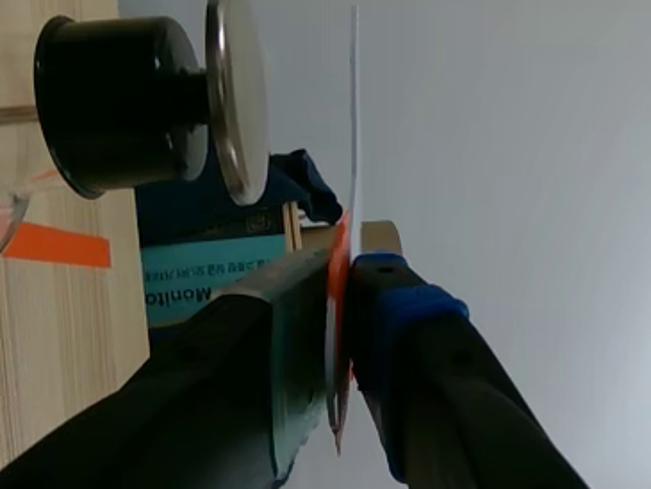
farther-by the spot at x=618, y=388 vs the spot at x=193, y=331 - 1.375 m
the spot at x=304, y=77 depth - 1.024 m
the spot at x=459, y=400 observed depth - 0.079 m
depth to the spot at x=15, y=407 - 0.348 m
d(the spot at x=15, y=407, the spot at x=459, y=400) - 0.320 m
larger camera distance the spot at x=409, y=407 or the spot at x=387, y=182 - the spot at x=387, y=182
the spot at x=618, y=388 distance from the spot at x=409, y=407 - 1.543 m
